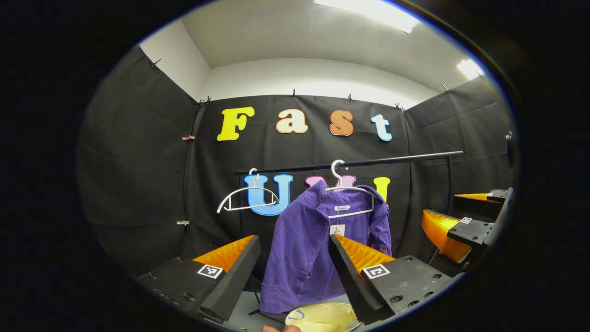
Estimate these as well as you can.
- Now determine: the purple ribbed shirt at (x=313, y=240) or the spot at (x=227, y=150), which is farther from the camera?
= spot at (x=227, y=150)
